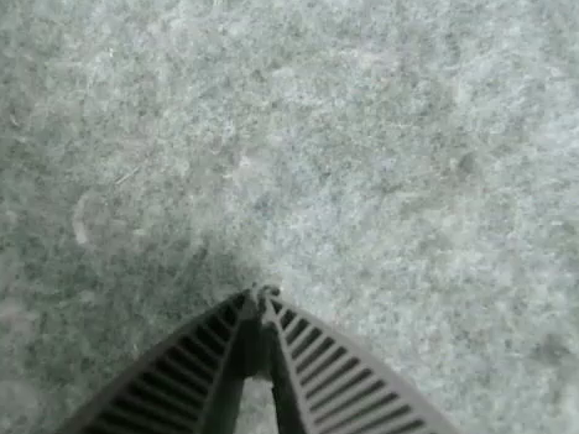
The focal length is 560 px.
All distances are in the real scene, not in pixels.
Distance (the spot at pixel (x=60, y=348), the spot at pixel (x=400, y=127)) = 10.1 centimeters
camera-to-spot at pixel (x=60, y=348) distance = 14.0 centimeters
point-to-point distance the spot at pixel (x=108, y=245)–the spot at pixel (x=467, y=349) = 9.1 centimeters
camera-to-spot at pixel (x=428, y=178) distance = 13.6 centimeters
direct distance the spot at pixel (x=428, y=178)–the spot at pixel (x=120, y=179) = 7.7 centimeters
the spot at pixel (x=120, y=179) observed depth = 14.2 centimeters
